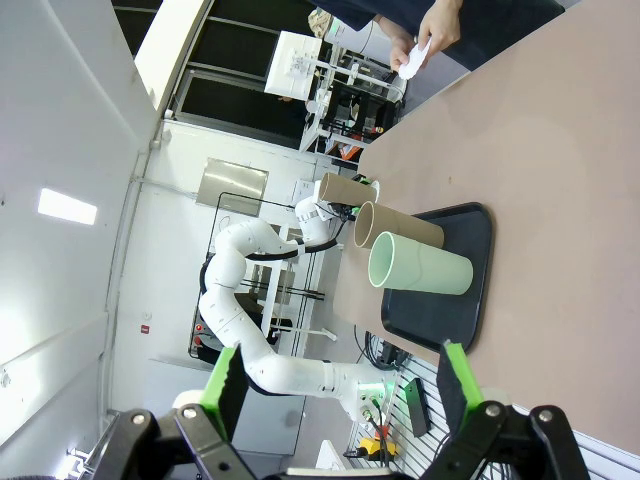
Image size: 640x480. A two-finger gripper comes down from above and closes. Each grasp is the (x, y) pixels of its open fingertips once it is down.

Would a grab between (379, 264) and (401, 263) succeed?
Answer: Yes

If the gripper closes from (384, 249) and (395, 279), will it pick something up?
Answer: No

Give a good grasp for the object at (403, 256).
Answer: [[397, 293], [412, 235]]

